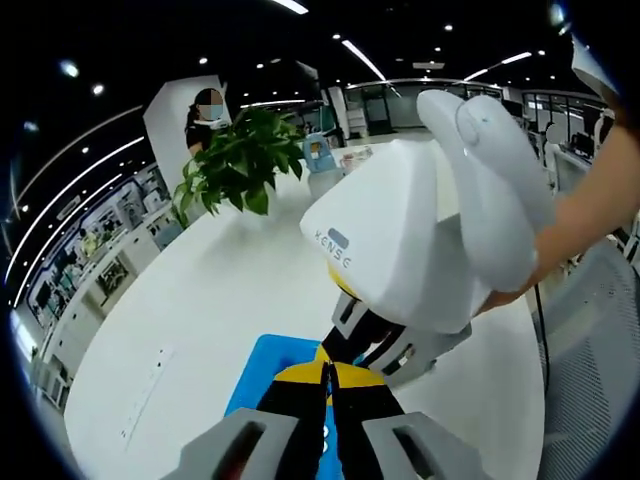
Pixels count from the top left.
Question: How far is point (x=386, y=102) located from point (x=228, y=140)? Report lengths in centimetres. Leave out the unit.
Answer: 537.5

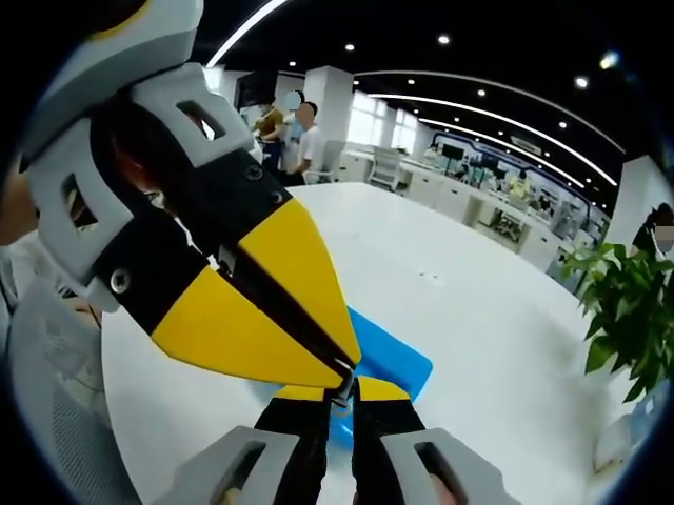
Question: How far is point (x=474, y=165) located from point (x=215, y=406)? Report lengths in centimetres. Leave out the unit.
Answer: 532.3

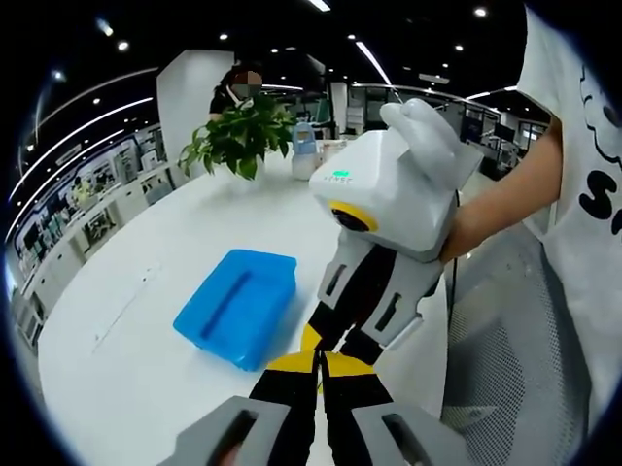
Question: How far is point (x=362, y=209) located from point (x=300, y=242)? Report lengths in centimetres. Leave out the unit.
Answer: 33.8

